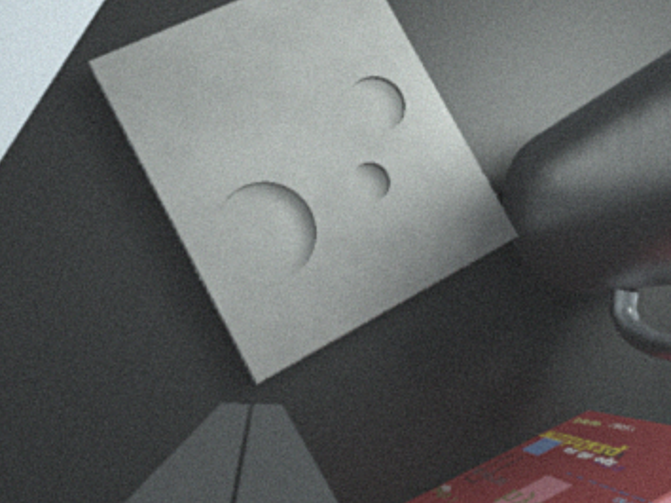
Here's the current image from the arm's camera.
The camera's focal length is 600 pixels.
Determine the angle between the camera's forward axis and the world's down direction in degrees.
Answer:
15°
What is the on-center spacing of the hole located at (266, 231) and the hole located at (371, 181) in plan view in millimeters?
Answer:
50 mm
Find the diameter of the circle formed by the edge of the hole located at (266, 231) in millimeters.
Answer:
42 mm
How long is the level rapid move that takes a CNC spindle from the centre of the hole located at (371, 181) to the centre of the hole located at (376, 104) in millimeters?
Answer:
35 mm
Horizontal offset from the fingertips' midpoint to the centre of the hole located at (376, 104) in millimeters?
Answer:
135 mm
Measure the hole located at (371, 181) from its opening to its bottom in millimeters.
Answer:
4 mm
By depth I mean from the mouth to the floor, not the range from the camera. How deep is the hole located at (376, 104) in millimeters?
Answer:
3 mm
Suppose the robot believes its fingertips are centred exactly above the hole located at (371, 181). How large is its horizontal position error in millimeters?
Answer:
104 mm
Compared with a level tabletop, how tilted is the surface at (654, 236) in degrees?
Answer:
89°
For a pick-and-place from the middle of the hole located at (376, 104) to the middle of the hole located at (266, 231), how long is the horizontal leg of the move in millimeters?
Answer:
75 mm
